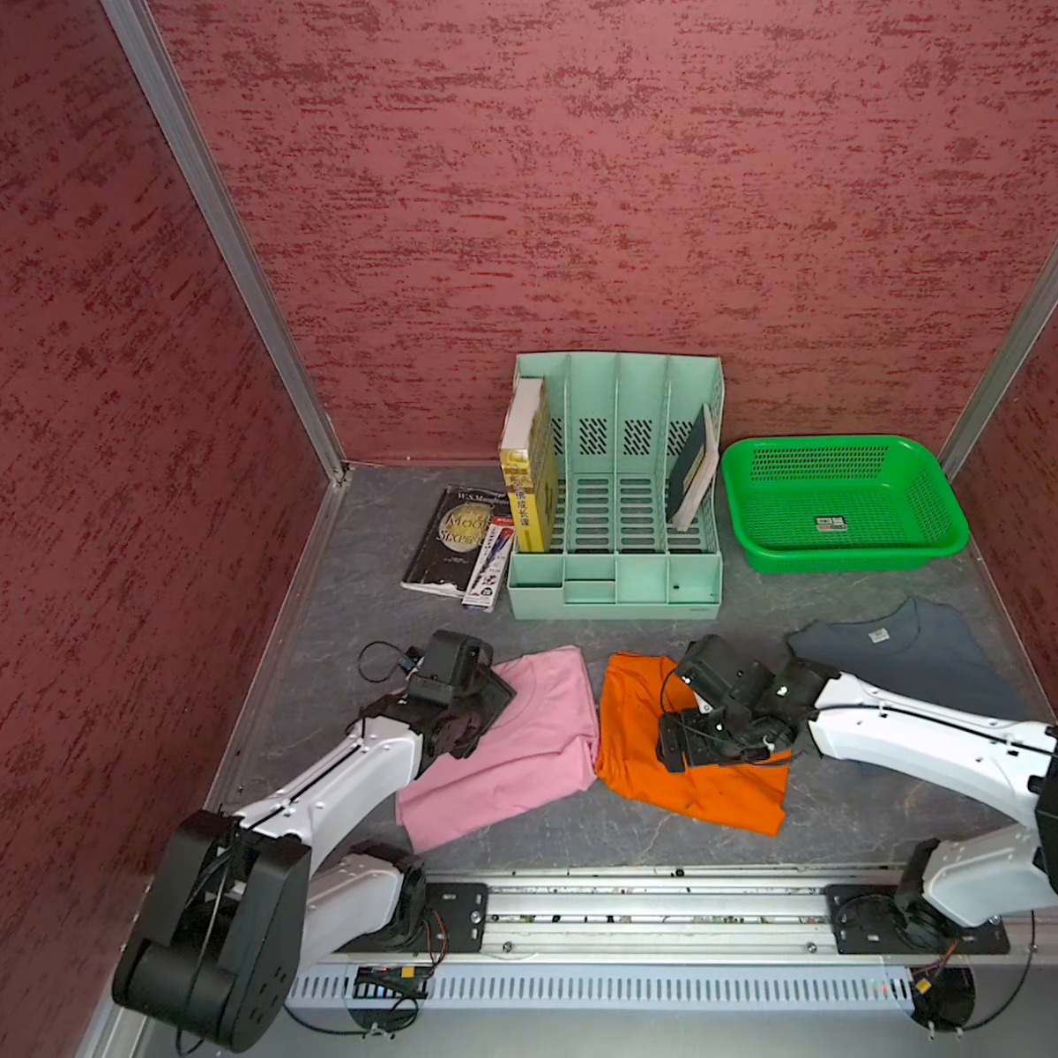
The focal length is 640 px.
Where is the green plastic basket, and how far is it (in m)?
(797, 505), 1.171 m
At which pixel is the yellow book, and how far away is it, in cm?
(532, 473), 91.0 cm
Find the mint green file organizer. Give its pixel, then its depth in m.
(638, 477), 1.205 m
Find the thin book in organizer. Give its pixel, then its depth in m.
(695, 474), 1.029 m
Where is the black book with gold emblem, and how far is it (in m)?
(443, 558), 1.068 m
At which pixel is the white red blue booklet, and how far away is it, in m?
(491, 561), 1.048 m
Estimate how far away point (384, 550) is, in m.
1.109
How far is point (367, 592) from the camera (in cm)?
105.3
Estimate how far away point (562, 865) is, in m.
0.798
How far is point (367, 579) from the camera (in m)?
1.065
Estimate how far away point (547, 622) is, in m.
1.014
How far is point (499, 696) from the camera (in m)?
0.810
